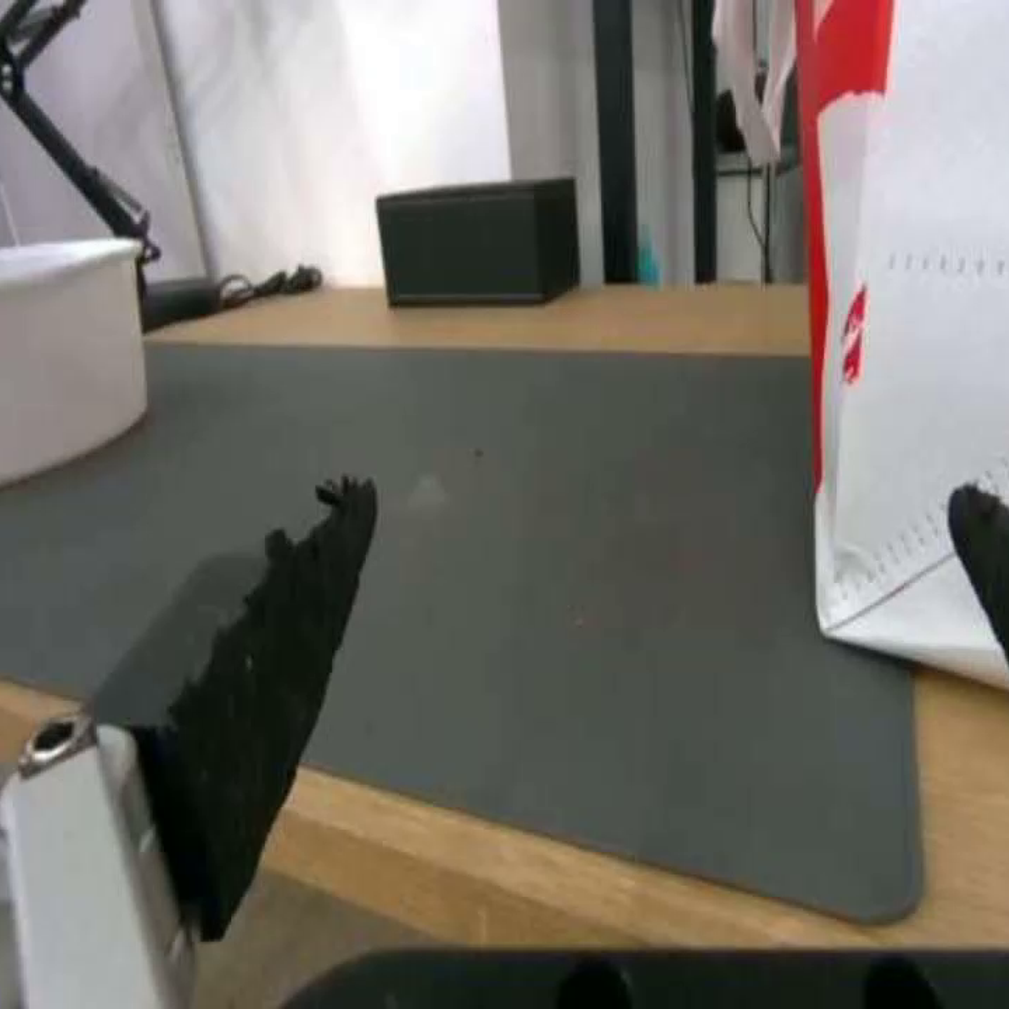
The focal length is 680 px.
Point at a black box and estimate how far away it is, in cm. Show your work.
Location: (496, 243)
Opposite edges: (382, 253), (577, 238)
Apparent span = sqrt((577 - 382)^2 + (253 - 238)^2) = 196 px
Physical span ≈ 22.9 cm
Distance = focal length * physical span / apparent span = 680 * 22.9 / 196 = 79.4 cm
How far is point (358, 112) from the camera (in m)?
0.894
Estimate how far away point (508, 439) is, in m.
0.447
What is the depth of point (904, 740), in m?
0.207
